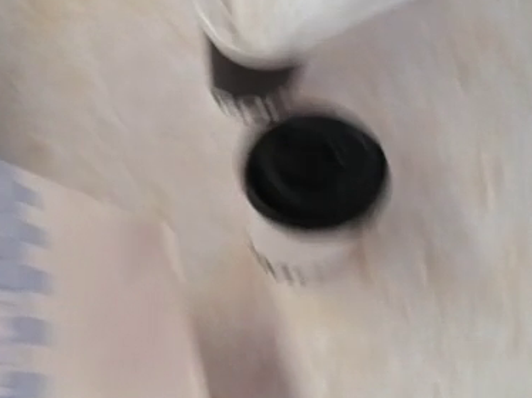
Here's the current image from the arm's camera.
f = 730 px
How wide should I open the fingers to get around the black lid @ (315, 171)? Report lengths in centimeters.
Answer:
8.3 cm
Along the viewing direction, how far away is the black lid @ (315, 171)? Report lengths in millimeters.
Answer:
408 mm
